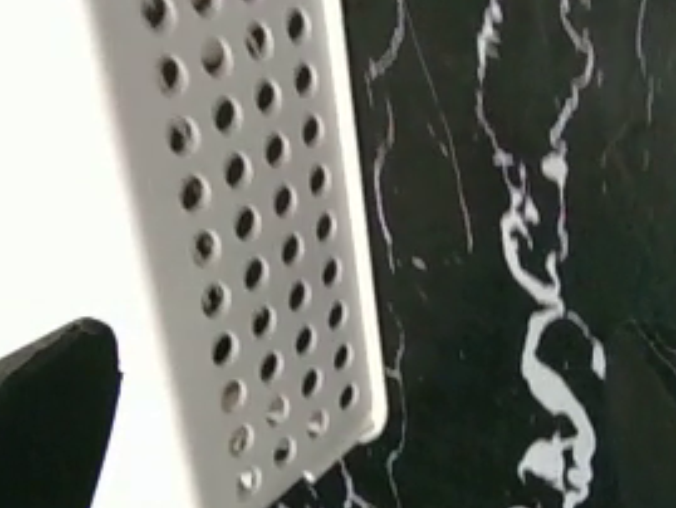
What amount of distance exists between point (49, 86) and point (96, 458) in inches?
4.32

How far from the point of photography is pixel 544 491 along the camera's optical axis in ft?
0.998

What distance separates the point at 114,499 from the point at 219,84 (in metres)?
0.122

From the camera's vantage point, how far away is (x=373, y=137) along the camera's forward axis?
28.3 centimetres

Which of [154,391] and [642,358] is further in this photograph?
[154,391]

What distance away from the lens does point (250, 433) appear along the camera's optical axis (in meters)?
0.280

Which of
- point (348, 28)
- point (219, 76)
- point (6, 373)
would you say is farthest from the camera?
point (348, 28)

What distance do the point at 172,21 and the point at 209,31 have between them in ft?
0.039

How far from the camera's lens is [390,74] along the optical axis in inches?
10.62

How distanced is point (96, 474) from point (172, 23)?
0.121 m

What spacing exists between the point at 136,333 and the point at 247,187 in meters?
0.046

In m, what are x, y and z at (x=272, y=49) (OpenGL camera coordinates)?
(-0.017, 0.053, -0.256)

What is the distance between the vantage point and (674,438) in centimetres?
11.2

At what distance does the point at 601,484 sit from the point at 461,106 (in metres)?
0.120

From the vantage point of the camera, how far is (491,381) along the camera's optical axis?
29.7 centimetres

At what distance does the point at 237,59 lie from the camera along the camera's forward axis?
0.810ft

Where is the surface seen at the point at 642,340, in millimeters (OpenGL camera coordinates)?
(40, -12, -129)

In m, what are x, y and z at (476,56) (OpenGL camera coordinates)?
(0.036, 0.051, -0.252)

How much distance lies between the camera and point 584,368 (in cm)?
27.5

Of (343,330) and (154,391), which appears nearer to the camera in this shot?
(154,391)

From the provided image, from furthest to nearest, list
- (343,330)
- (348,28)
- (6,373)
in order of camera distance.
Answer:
(343,330) → (348,28) → (6,373)

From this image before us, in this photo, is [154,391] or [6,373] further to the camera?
[154,391]

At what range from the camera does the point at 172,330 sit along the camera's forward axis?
0.246 m
